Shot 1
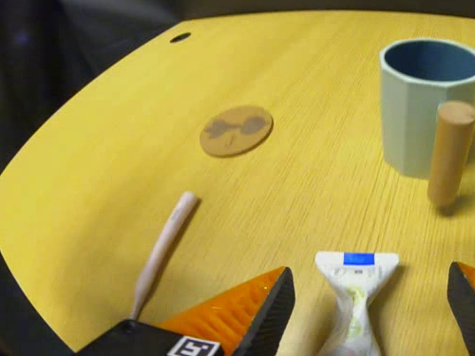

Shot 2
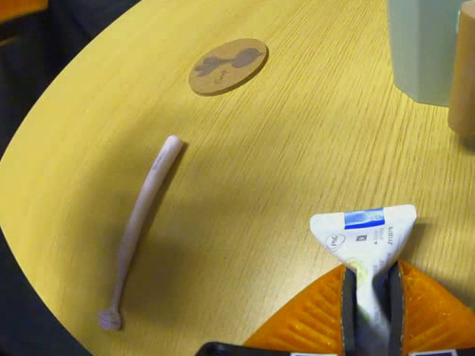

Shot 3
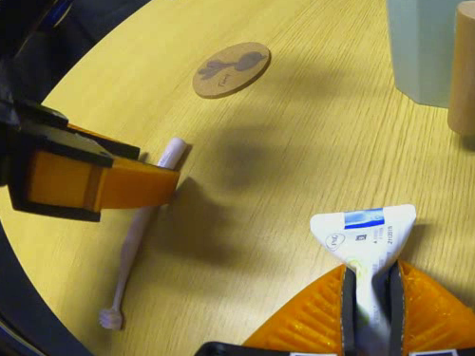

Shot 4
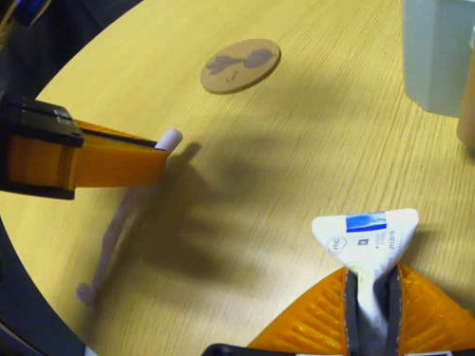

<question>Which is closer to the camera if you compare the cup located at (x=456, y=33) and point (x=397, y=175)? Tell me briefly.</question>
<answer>It looks like the cup located at (x=456, y=33) is nearer.</answer>
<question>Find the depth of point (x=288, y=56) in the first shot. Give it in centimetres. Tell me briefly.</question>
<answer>Looks like 42.1 cm.</answer>
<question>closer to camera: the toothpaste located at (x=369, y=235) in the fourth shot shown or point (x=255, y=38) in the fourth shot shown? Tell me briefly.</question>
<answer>Going with the toothpaste located at (x=369, y=235) in the fourth shot shown.</answer>
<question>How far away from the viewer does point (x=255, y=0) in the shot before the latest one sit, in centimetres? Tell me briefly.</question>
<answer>It's roughly 37.4 cm from the lens.</answer>
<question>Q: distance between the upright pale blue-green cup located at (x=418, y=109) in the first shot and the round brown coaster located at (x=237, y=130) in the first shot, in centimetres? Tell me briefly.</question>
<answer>Approximately 20.1 cm.</answer>
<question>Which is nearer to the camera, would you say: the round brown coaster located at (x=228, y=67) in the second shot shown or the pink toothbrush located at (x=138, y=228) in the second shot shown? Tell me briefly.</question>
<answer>The pink toothbrush.</answer>
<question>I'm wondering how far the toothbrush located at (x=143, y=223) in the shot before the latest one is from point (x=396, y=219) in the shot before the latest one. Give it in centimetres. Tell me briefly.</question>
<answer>That's roughly 18.3 cm.</answer>
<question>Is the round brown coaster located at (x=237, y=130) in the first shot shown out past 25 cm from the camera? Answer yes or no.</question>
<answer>yes</answer>
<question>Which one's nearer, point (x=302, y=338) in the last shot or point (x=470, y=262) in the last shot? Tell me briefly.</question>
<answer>Point (x=302, y=338) in the last shot is nearer.</answer>
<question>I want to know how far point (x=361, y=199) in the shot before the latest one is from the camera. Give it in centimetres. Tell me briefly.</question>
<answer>Estimated at 16.1 cm.</answer>
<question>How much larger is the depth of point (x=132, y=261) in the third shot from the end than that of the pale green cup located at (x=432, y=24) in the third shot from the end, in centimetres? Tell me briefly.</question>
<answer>Around 10.6 cm deeper.</answer>
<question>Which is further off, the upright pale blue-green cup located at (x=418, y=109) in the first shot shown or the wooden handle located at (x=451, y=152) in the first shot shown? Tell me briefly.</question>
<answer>Farther: the upright pale blue-green cup</answer>
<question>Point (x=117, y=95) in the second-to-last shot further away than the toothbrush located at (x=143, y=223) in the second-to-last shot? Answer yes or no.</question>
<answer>yes</answer>
